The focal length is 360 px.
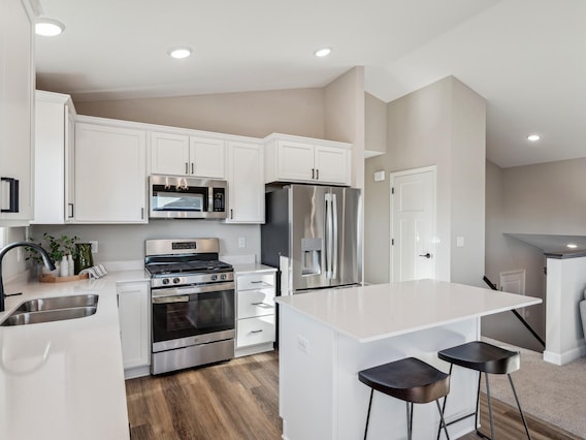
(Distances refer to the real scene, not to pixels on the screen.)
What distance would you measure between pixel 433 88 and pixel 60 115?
385cm

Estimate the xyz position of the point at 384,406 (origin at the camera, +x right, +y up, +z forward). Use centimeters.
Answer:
(48, -98, 188)

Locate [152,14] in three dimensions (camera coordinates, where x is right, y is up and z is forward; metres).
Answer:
(-0.82, 1.20, 2.14)

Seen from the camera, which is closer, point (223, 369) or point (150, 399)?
point (150, 399)

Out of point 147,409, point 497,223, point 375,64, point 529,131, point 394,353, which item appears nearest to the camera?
point 394,353

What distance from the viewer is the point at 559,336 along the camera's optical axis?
10.6 ft

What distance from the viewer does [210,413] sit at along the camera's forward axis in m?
2.55

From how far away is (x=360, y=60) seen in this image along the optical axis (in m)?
3.75

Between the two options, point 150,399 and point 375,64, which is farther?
point 375,64

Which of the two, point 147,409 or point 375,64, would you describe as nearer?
point 147,409

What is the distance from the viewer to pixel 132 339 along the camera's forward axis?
3031 mm

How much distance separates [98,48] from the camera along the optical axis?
2.43 metres

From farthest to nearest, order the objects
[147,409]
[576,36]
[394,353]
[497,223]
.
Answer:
[497,223] → [576,36] → [147,409] → [394,353]

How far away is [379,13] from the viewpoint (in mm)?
2775

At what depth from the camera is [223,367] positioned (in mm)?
3321

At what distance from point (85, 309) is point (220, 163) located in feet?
6.24

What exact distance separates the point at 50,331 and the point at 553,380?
360 centimetres

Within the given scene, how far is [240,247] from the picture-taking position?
4054mm

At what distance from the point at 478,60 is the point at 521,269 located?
4079 mm

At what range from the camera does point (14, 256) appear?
2674 millimetres

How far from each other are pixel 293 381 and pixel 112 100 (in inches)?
119

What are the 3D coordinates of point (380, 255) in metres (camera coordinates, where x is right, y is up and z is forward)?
(1.30, -0.53, 5.30)

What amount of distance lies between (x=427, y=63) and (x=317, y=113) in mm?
1382
